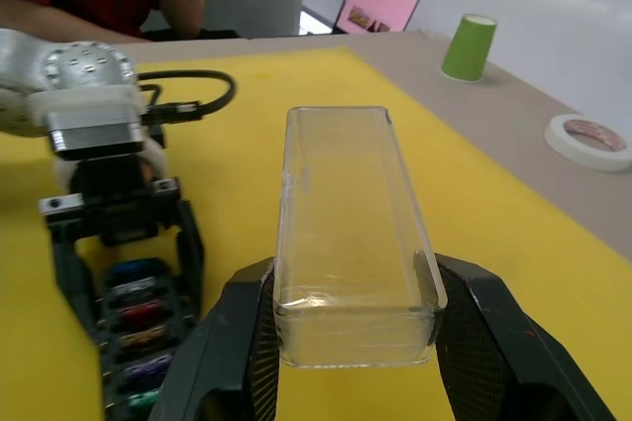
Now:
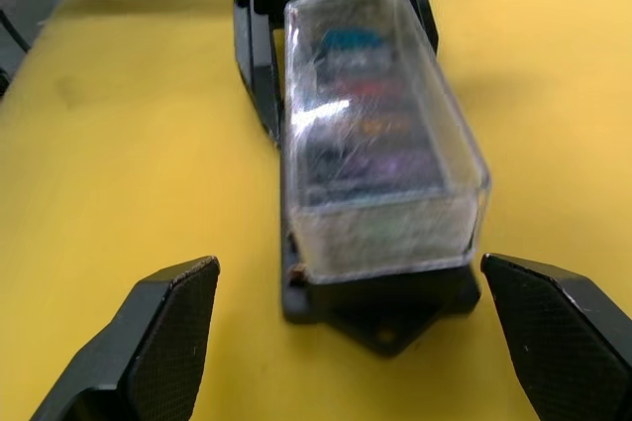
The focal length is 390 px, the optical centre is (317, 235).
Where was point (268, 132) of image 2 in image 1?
[91, 333]
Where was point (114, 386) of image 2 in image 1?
on the gripper
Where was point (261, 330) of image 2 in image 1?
out of view
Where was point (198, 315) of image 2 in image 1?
on the gripper
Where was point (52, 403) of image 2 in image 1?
on the gripper
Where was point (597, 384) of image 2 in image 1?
on the gripper
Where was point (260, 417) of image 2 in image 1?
out of view
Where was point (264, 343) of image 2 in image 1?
out of view
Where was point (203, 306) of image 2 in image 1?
on the gripper
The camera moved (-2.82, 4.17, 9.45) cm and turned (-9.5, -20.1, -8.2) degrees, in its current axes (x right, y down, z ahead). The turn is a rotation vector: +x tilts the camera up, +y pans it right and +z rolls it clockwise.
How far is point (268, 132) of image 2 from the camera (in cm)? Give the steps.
Same point in image 1: (91, 333)
Lens distortion: small
Without the rotation = (91, 333) rotated by (9.5, 20.1, 8.2) degrees = (245, 239)
Disparity in y = 239 − 132 = 107 px
Pixels from centre = 239 − 235 = 4 px
Depth = (focal length × move down − pixels from centre × move ahead) / disparity = (390 × 4.17 − 4 × 9.45) / 107 = (1626.3 − 37.8) / 107 = 1588.5 / 107 = 14.8 cm
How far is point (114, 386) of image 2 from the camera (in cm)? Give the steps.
Same point in image 1: it moves with the camera, so can't triangulate
Depth by eye ≈ 5.5 cm
